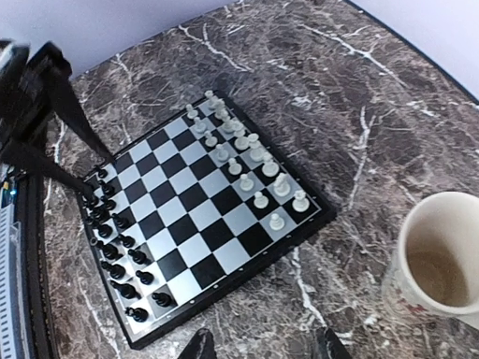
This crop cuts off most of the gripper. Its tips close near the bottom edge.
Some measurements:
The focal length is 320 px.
what is distance of the marble to the camera
Measure in centimeters. Return JSON.
Answer:
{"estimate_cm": 42.2}
My fingers vs the board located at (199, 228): how far apart, left to right, in centimeters? Return JSON. Use signs: + is right.
Answer:
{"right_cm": -7.6}
Can you see if the marble is left of the fingertips? Return JSON.
Answer:
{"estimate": false}
How close are the fingertips to the black pawn located at (116, 270), distance-wise, in centimeters? Return JSON.
Answer:
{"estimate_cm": 31.5}
Given the gripper's current pointing direction, how far ahead of the fingertips is the board, in centimeters? Return JSON.
Answer:
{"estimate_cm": 24.8}
